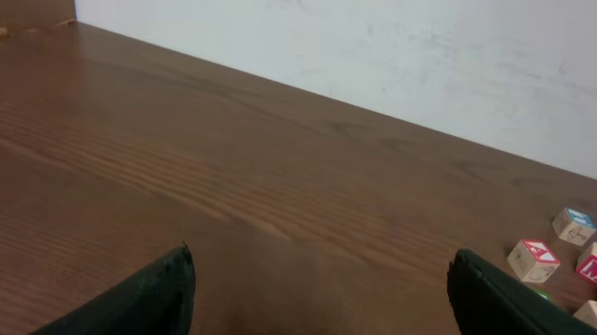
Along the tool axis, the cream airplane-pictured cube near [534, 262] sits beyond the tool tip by 0.18 m.
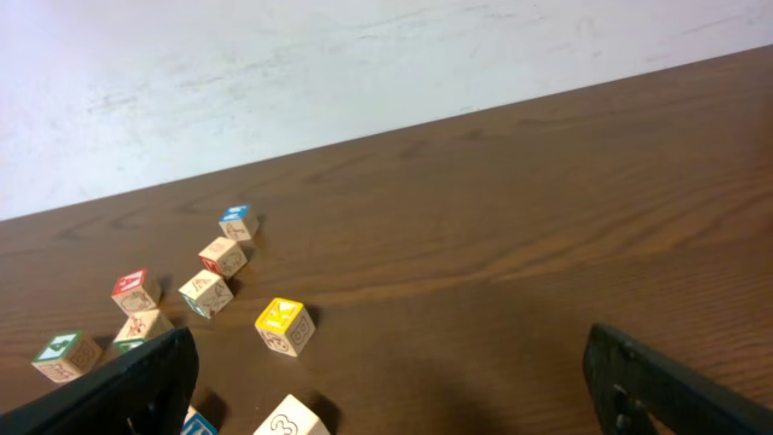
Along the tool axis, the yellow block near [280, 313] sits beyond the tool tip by 0.17 m.
